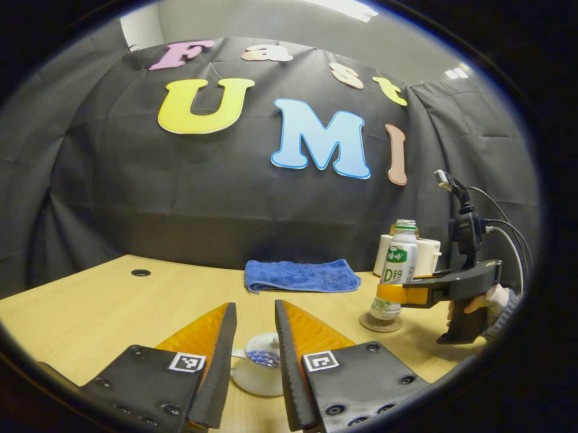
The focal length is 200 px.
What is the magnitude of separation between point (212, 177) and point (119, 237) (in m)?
0.442

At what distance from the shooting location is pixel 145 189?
50.2cm

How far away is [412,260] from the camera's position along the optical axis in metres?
0.278

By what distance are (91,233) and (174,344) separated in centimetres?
76.1

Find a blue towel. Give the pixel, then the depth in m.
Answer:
[301,275], 0.549 m

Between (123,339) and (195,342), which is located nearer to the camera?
(195,342)

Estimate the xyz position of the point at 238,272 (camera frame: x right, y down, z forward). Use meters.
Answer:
(-0.167, 0.216, 0.602)

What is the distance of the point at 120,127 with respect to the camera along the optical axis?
0.437 meters

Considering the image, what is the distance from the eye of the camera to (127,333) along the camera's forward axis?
6.20 inches

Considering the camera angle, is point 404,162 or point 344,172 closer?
point 344,172

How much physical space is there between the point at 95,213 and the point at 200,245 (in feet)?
1.474

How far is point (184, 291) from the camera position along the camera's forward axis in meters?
0.381

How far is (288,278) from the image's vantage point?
20.37 inches

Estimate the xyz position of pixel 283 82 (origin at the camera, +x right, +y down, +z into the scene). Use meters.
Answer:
(0.019, -0.719, 0.691)

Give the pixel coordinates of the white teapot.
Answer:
(256, 374)

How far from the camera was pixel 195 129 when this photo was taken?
21.79 inches

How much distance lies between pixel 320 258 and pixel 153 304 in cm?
56.9

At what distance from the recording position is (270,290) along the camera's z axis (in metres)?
0.486
